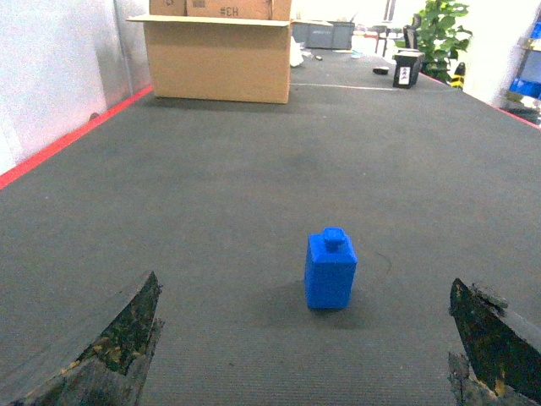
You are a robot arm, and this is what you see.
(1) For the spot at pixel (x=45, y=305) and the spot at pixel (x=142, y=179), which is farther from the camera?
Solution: the spot at pixel (x=142, y=179)
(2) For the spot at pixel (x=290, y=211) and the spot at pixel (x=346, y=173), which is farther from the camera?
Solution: the spot at pixel (x=346, y=173)
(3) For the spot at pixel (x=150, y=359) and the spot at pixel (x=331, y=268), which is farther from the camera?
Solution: the spot at pixel (x=331, y=268)
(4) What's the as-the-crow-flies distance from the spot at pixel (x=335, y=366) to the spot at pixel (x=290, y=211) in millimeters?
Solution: 279 mm
